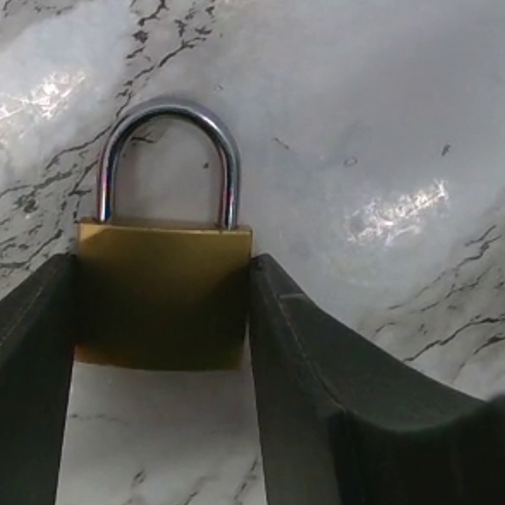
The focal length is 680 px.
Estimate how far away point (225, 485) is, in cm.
16.3
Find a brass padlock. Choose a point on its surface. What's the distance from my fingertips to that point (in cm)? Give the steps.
Where the fingertips would meet: pixel (163, 270), depth ≈ 14.9 cm
Brass padlock: pixel (162, 298), depth ≈ 14.4 cm
Ahead = object depth - fingertip depth = 14.4 - 14.9 = -0.5 cm
Right of the fingertips ≈ 0.0 cm
Down from the fingertips ≈ 0.5 cm
Straight-line distance = sqrt(ahead^2 + right^2 + down^2) = sqrt((-0.5)^2 + 0.0^2 + 0.5^2) = 0.7 cm
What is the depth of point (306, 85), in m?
0.146
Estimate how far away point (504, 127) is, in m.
0.147
